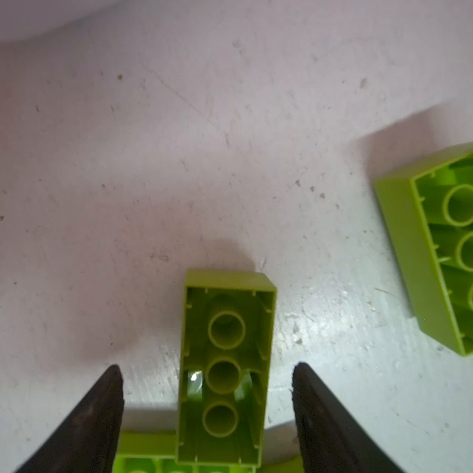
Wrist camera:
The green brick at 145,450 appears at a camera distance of 108 mm.
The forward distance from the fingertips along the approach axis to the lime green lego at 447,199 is 22 mm.
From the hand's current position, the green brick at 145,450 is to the left.
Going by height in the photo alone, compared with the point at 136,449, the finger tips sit higher.
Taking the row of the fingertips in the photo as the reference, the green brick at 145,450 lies below it.
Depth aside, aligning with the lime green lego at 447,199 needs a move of 83 mm right and 57 mm up.
